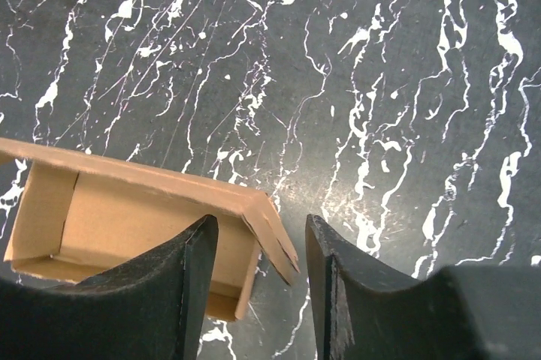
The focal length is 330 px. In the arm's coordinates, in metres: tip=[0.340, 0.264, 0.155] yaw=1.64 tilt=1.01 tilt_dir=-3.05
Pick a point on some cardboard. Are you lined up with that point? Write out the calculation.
Cardboard: at (106, 206)
Where the gripper would land, going straight down: (272, 225)
Gap right in the image ≈ -0.149 m
Gap up in the image ≈ 0.018 m
Image right, in the arm's axes = (cos(yaw), sin(yaw)) = (cos(1.64), sin(1.64)) = (-0.069, 0.998)
Image up, in the arm's axes = (-sin(yaw), cos(yaw)) = (-0.998, -0.069)
Move = gap right × image right + gap up × image up = -0.149 × (-0.069, 0.998) + 0.018 × (-0.998, -0.069) = (-0.008, -0.150) m
Goal = tip + move = (0.340, 0.264) + (-0.008, -0.150) = (0.332, 0.114) m
Distance to move = √((-0.008)² + (-0.150)²) = 0.150 m
Lined up (within 0.02 m)? 0.150 ≥ 0.02, so no
